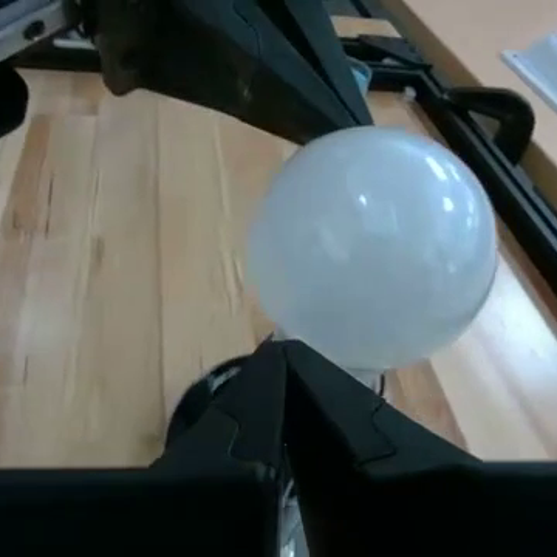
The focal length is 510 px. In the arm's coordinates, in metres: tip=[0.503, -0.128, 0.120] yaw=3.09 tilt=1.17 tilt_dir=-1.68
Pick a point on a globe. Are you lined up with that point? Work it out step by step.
Globe: at (370, 248)
Where the gripper would land if lowered vertically: (226, 544)
Gap right in the image ≈ 0.015 m
Gap up in the image ≈ 0.021 m
Image right, in the arm's axes = (cos(yaw), sin(yaw)) = (cos(3.09), sin(3.09)) = (-0.999, 0.052)
Image up, in the arm's axes = (-sin(yaw), cos(yaw)) = (-0.052, -0.999)
Move = gap right × image right + gap up × image up = 0.015 × (-0.999, 0.052) + 0.021 × (-0.052, -0.999) = (-0.016, -0.020) m
Goal = tip + move = (0.503, -0.128) + (-0.016, -0.020) = (0.487, -0.148) m
Distance to move = √((-0.016)² + (-0.020)²) = 0.026 m
Lined up (within 0.02 m)? 0.026 ≥ 0.02, so no
